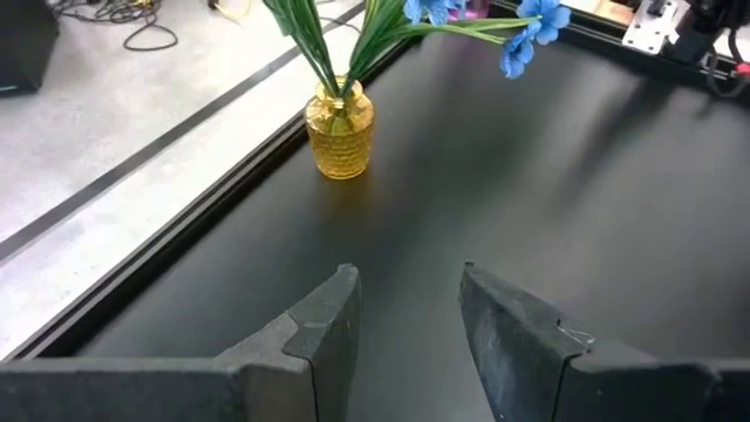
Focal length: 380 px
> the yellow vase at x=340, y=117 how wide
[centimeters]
It measures about 6.5cm.
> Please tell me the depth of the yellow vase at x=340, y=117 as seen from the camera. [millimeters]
It's about 376mm away.
